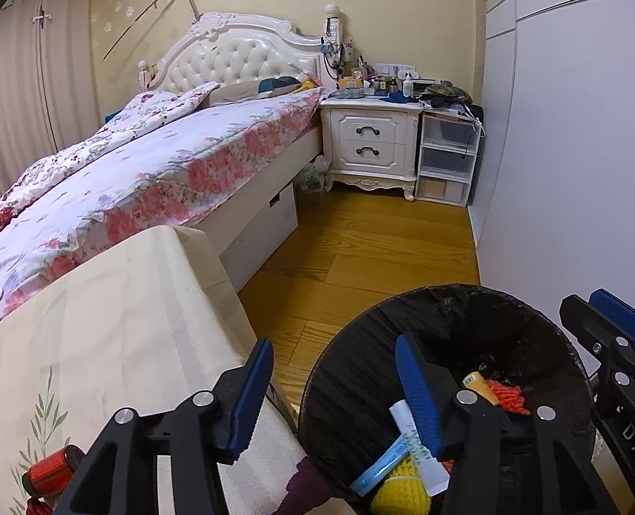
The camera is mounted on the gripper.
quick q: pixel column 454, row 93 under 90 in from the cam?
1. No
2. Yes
2
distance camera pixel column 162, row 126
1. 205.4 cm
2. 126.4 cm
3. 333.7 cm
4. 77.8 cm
2
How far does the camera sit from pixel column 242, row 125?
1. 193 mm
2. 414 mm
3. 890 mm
3
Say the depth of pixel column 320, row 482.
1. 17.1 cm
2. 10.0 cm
2
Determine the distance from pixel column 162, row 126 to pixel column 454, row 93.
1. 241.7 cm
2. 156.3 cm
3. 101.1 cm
2
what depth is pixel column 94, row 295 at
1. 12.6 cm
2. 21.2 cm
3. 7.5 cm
2
